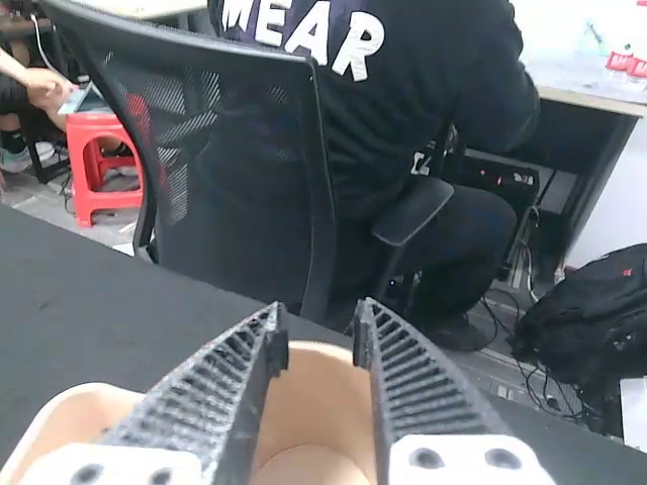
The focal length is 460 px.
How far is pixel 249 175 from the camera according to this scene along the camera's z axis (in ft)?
1.94

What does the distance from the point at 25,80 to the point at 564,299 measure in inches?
73.18

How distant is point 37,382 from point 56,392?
0.02 metres

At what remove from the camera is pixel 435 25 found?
1.662 feet

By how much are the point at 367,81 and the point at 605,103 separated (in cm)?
91.4

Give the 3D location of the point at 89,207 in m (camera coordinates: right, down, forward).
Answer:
(-0.820, -0.104, 1.657)

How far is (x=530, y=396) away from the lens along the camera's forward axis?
3.887 ft

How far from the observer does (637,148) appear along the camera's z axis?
1.33 meters

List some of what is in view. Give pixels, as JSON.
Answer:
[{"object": "tan paper cup", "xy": [308, 425]}]

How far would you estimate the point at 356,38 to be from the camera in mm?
505

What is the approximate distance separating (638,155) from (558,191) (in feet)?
0.88

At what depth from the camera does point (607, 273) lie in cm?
112.6

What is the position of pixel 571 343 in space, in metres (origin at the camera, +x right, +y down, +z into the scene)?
(0.609, 0.255, 1.106)

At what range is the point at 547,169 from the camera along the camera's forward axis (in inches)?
59.00

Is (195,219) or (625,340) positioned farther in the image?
(625,340)

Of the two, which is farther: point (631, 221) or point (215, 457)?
point (631, 221)

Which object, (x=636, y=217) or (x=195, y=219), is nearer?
(x=195, y=219)

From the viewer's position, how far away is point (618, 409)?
94.2cm
